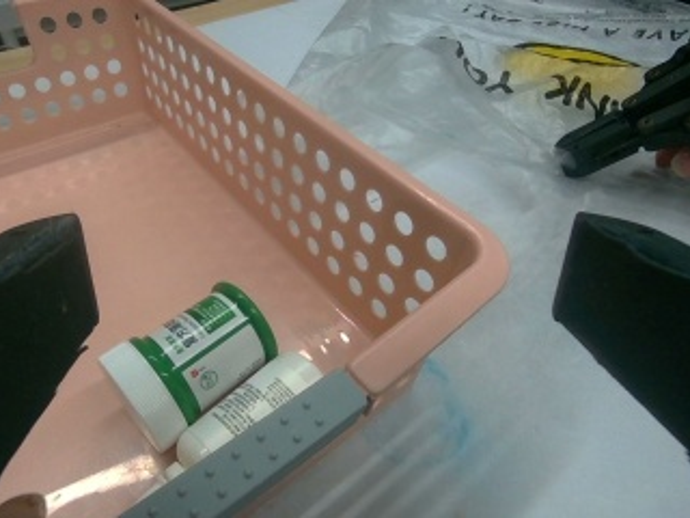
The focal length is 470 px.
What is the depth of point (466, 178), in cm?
29.4
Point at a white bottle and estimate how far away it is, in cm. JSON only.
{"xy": [290, 372], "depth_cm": 16.6}
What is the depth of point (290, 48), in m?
0.415
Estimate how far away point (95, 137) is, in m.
0.307
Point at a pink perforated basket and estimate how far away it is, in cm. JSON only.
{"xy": [139, 134], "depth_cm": 31.2}
